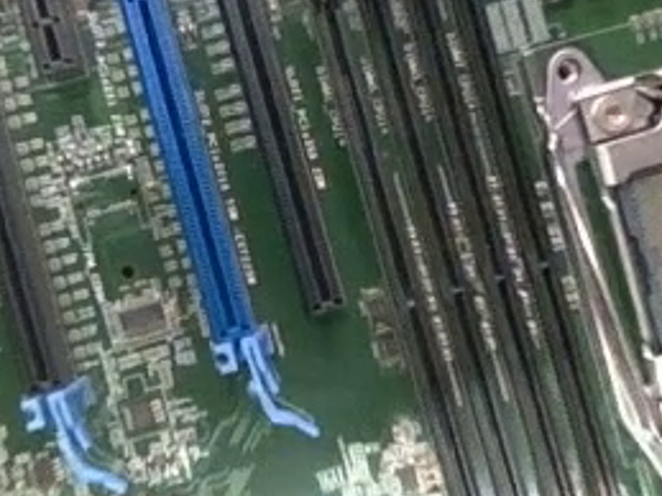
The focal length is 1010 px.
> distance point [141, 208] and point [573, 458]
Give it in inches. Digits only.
4.4
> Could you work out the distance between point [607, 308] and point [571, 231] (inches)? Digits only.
0.8
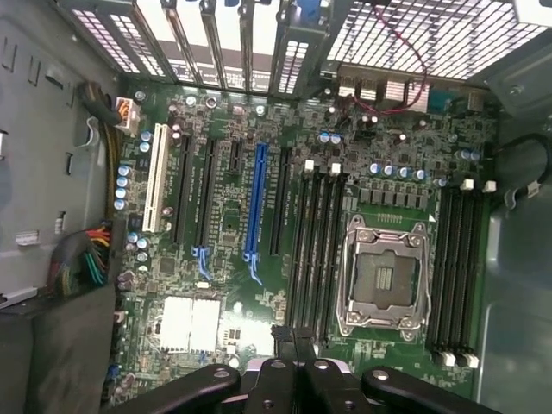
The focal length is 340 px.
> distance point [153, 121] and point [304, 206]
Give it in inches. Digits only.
5.7
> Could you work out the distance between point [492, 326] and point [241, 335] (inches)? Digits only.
8.4
